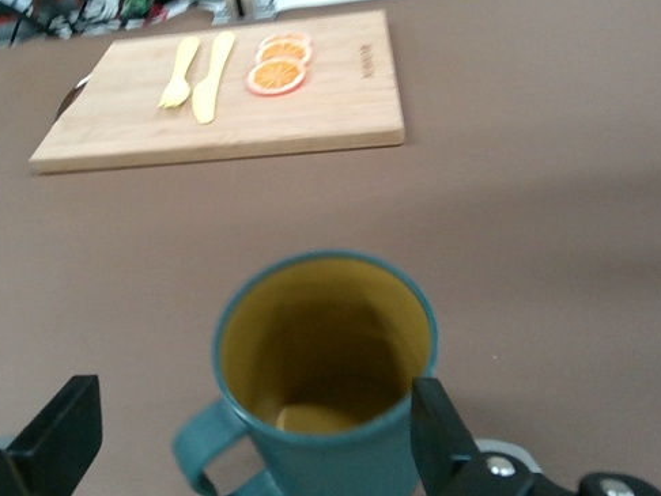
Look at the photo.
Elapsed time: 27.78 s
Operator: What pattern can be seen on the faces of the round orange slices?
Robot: Segments radiating from the center
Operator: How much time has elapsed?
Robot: 27.78 s
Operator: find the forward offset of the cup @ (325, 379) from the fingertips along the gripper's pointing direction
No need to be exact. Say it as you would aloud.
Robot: Ten centimetres
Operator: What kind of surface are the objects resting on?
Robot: A plain brownish tabletop
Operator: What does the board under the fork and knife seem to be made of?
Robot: It seems to be made of light-colored wood.
